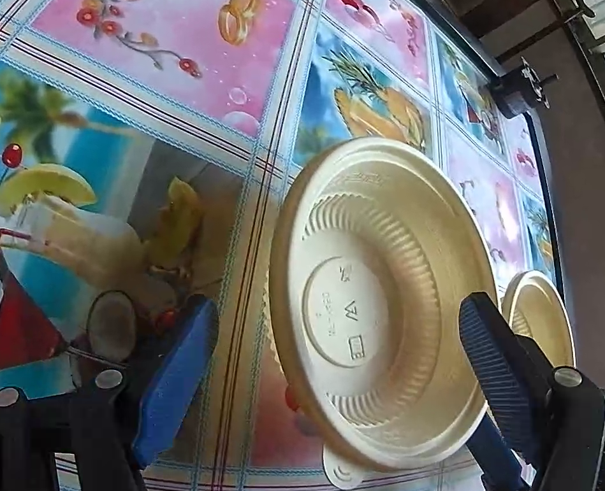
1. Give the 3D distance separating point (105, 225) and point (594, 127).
138.5 cm
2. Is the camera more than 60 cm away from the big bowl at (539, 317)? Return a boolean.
false
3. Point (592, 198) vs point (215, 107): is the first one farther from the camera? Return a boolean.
true
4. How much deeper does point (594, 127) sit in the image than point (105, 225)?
85.6 cm
